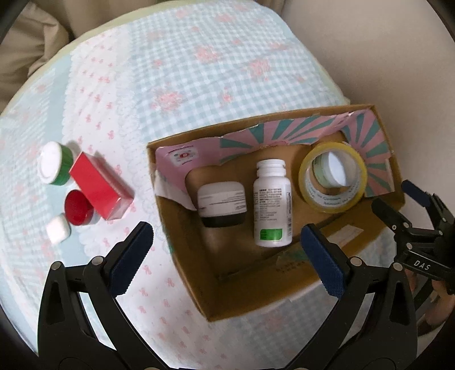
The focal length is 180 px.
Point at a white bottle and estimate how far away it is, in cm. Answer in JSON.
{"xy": [272, 203], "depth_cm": 19.8}
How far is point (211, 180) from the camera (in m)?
0.235
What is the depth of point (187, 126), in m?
0.249
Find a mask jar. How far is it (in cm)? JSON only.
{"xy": [222, 203], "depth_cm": 18.7}
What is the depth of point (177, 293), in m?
0.206
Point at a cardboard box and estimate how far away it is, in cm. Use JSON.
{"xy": [242, 285], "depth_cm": 17.3}
